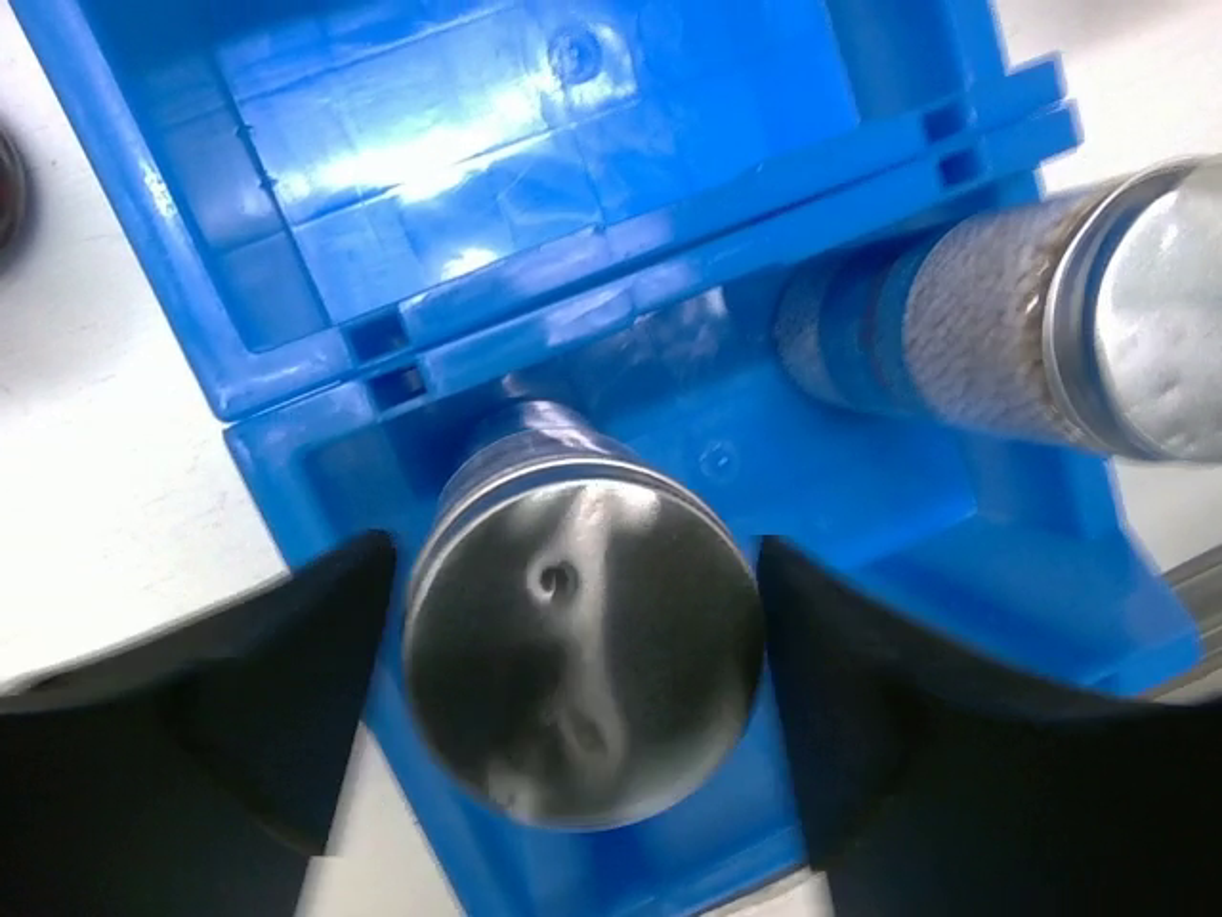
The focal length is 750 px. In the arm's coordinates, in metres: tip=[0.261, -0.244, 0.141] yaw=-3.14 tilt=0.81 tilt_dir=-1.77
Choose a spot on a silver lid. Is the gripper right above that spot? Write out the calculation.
Silver lid: pixel (583, 639)
Spot straight below the gripper: (569, 550)
Error right in the picture ≈ -0.004 m
Error up in the picture ≈ -0.006 m
Picture right, in the arm's axes = (cos(yaw), sin(yaw)) = (cos(-3.14), sin(-3.14)) = (-1.000, -0.002)
Picture up, in the arm's axes = (-sin(yaw), cos(yaw)) = (0.002, -1.000)
Move = error right * picture right + error up * picture up = -0.004 * (-1.000, -0.002) + (-0.006) * (0.002, -1.000) = (0.004, 0.006) m
Target = tip + move = (0.261, -0.244) + (0.004, 0.006) = (0.265, -0.238) m
Distance to move = sqrt(0.004^2 + 0.006^2) = 0.007 m
Lined up (within 0.02 m)? 0.007 < 0.02, so yes
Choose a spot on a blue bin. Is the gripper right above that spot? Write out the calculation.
Blue bin: pixel (409, 214)
Spot straight below the gripper: (569, 550)
Error right in the picture ≈ -0.035 m
Error up in the picture ≈ 0.091 m
Picture right, in the arm's axes = (cos(yaw), sin(yaw)) = (cos(-3.14), sin(-3.14)) = (-1.000, -0.002)
Picture up, in the arm's axes = (-sin(yaw), cos(yaw)) = (0.002, -1.000)
Move = error right * picture right + error up * picture up = -0.035 * (-1.000, -0.002) + 0.091 * (0.002, -1.000) = (0.035, -0.091) m
Target = tip + move = (0.261, -0.244) + (0.035, -0.091) = (0.296, -0.335) m
Distance to move = sqrt(0.035^2 + (-0.091)^2) = 0.097 m
Lined up (within 0.02 m)? 0.097 >= 0.02, so no
